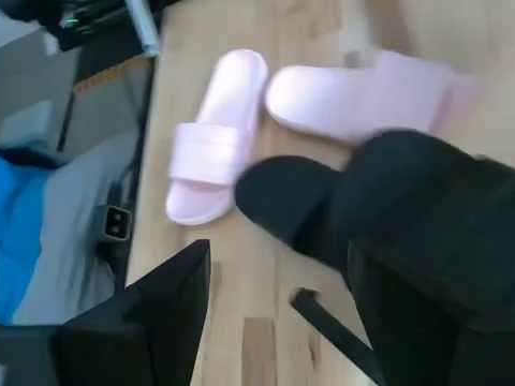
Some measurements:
To line the gripper up with the textured pink strap at (209,159), it needs to move 6.2 cm to the left.
Counting only the direction the gripper points, the textured pink strap at (209,159) is ahead of the jaw tips by 30.8 cm.
